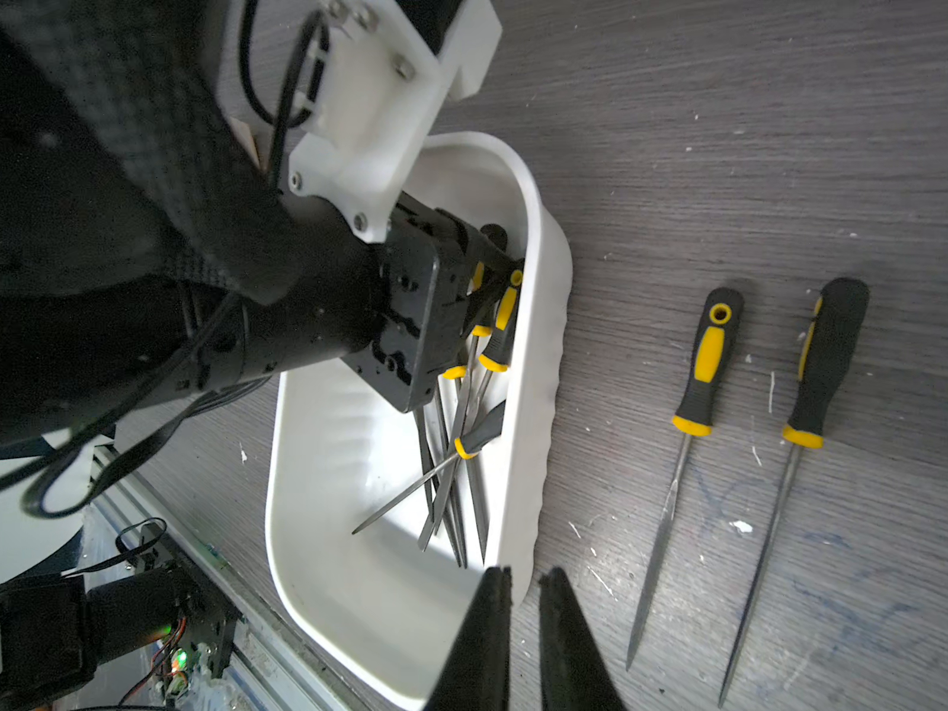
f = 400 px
Fingertips to the white storage box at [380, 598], what's the distance? Use a full sentence. The distance separating the white storage box from the fingertips is 0.190 m.
